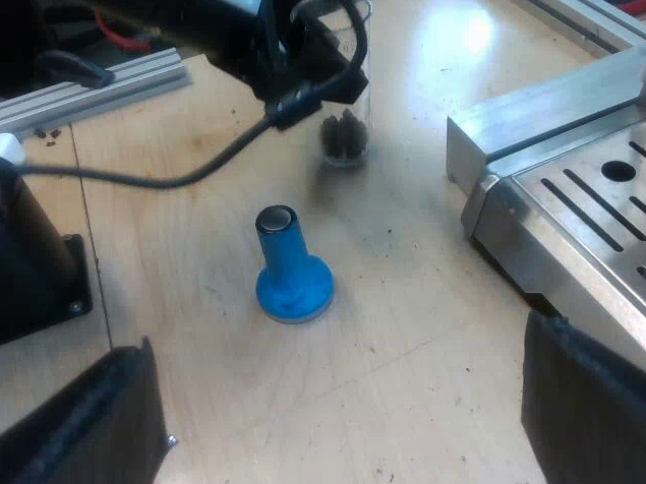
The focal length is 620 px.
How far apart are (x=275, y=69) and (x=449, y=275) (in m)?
0.167

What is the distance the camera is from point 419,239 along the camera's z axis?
426 millimetres

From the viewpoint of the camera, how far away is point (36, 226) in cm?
38.4

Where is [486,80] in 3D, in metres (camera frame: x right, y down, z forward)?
(0.141, -0.139, 0.540)

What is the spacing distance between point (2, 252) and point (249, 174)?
19.7cm

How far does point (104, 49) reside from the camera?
222.4 centimetres

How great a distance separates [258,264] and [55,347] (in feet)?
0.460

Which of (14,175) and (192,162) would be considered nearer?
(14,175)

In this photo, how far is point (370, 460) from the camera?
12.73 inches

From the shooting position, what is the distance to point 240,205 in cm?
47.5

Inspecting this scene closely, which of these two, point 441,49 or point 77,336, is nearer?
point 77,336

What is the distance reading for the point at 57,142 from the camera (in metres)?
0.566

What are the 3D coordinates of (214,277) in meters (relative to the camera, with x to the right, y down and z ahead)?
(-0.075, 0.024, 0.428)

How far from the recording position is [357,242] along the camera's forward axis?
43.1 cm

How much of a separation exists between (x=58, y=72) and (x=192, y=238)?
25.7 centimetres

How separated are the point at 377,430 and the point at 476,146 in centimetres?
19.3

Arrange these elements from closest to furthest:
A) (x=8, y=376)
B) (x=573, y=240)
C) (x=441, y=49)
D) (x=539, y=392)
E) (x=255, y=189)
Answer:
(x=539, y=392) → (x=573, y=240) → (x=8, y=376) → (x=255, y=189) → (x=441, y=49)

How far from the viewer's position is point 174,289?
426 mm

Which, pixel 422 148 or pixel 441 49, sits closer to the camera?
pixel 422 148

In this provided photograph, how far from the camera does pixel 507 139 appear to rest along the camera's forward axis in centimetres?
40.6

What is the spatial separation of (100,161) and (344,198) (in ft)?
0.729

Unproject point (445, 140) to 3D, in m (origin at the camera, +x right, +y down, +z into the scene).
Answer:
(0.097, -0.080, 0.494)

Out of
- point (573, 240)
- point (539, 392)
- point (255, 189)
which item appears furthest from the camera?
point (255, 189)
